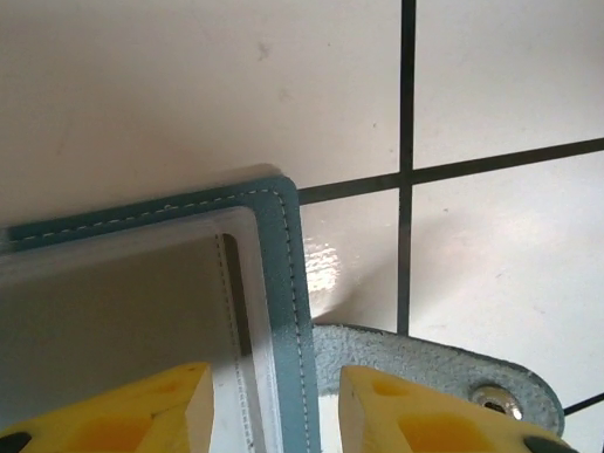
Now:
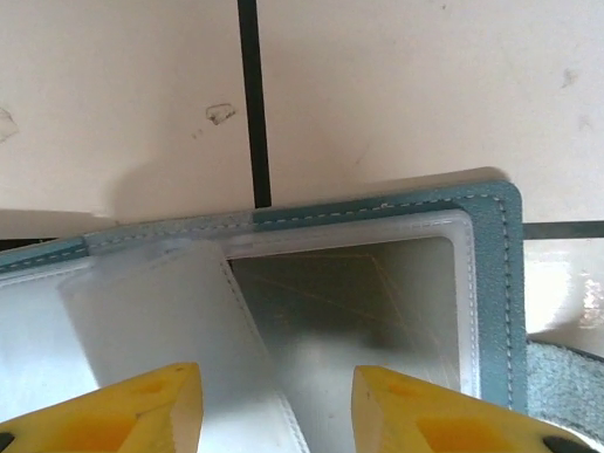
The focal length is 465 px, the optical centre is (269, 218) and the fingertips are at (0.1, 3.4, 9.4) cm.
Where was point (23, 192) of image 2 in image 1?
out of view
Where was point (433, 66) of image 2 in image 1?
[129, 36]
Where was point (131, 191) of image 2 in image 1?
out of view
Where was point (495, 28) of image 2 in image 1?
out of view
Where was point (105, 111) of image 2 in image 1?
out of view
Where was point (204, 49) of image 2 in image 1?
out of view
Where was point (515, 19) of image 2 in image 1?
out of view
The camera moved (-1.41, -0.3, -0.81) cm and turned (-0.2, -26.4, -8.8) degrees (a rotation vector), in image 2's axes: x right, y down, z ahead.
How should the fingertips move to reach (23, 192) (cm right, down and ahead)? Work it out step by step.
In image 1: out of view, so can't triangulate
Depth ≈ 11.5 cm
Right of the camera = (x - centre x) × depth / focal length = (23 - 269) × 11.5 / 465 = -6.1 cm
Down from the camera = (y - centre y) × depth / focal length = (192 - 218) × 11.5 / 465 = -0.6 cm
From the fingertips = (right, down, depth) - fingertips = (-6.1, -0.6, 11.5) - (0.1, 3.4, 9.4) = (-6.2, -4.0, 2.1) cm
Would closing now pinch that exact spot? no
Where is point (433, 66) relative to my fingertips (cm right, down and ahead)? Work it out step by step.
In image 1: (129, 36)
Lens distortion: small
Corrected for the turn = (129, 36) rotated by (0.2, 26.4, 8.8) degrees = (376, 35)
Disparity in x = 376 - 433 = -57 px
Pixels from centre = 376 - 269 = 107 px
Depth = (focal length × move right - pixels from centre × move ahead) / disparity = (465 × (-1.41) - 107 × (-0.81)) / (-57) = (-655.65 - (-86.67)) / (-57) = -568.98 / (-57) = 10.0 cm
Right of the camera = (x - centre x) × depth / focal length = (433 - 269) × 10.0 / 465 = 3.5 cm
Down from the camera = (y - centre y) × depth / focal length = (66 - 218) × 10.0 / 465 = -3.3 cm
From the fingertips = (right, down, depth) - fingertips = (3.5, -3.3, 10.0) - (0.1, 3.4, 9.4) = (3.4, -6.7, 0.6) cm
Would closing now pinch that exact spot? no
